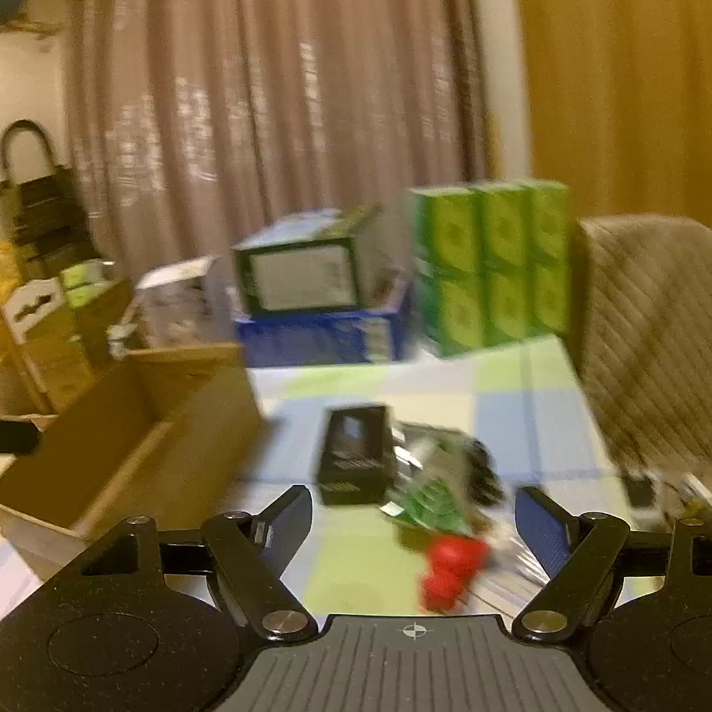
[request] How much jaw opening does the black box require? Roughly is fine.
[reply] roughly 3in
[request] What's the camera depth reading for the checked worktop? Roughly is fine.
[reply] Close to 25in.
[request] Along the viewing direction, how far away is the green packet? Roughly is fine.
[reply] 16in from the camera.
